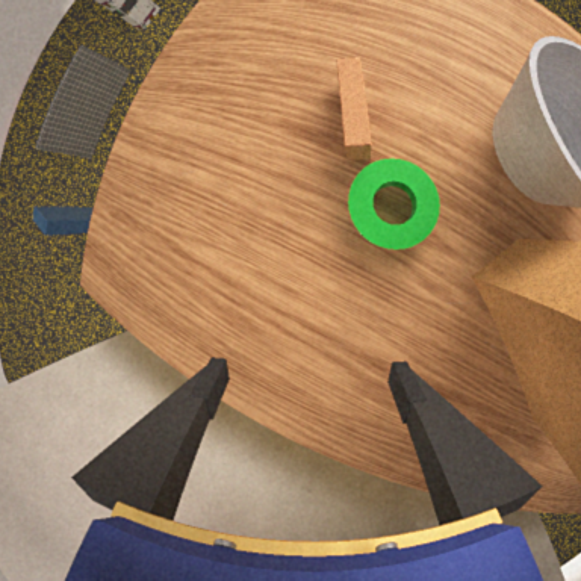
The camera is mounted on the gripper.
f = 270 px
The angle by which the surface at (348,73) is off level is 0 degrees.
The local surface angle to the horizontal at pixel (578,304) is 90 degrees.
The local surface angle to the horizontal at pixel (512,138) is 81 degrees.
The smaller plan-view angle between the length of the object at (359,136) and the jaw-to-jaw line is 86 degrees.
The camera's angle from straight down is 19 degrees.
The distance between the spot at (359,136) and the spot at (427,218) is 7 cm.
